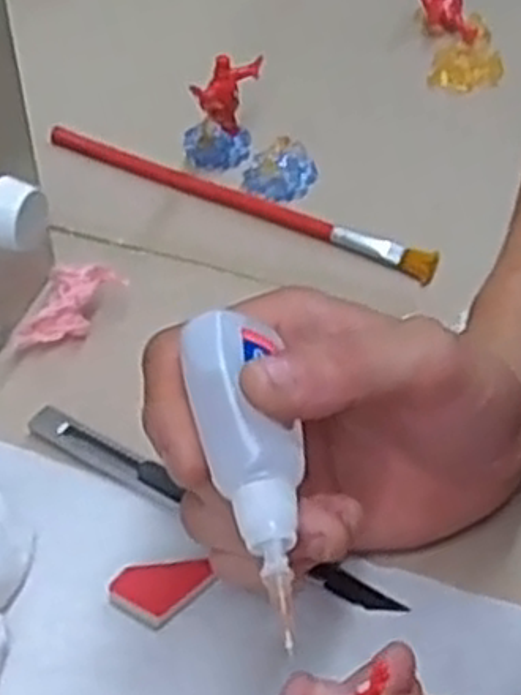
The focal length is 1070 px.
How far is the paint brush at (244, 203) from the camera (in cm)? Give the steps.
Edge pixels: (54, 127), (434, 271)
Physical size across the view ≈ 18.6 cm
Size in the image = sqrt((434 - 54)^2 + (271 - 127)^2) = 406 px
Depth = focal length * physical size / size in the image = 1070 * 18.6 / 406 = 49.0 cm
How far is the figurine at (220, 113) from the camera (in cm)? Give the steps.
Edge pixels: (227, 55), (211, 172)
Physical size across the view ≈ 5.6 cm
Size in the image = sqrt((227 - 211)^2 + (172 - 55)^2) = 118 px
Depth = focal length * physical size / size in the image = 1070 * 5.6 / 118 = 50.8 cm
